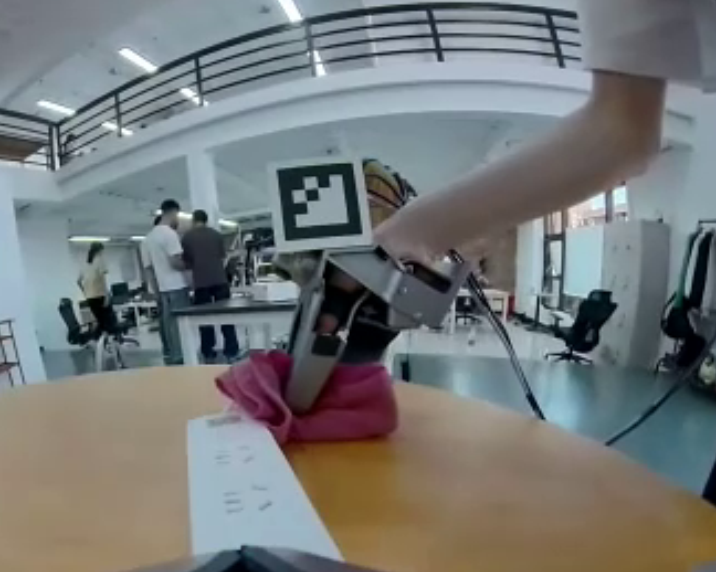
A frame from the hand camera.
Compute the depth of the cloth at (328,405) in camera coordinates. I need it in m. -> 0.3 metres
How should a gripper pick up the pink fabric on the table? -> Pinch a raised fold and lift
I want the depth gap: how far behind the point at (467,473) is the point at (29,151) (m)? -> 3.4 metres
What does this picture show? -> A person's arm works a hand-held gripper pressed into a pink cloth on a round wooden table, with people standing in a bright open office behind.
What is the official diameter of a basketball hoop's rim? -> 18 inches (about 46 cm)
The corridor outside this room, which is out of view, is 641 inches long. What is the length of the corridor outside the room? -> The corridor is 641 inches long.
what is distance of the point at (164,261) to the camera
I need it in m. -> 2.9 metres
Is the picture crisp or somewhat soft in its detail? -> Somewhat soft
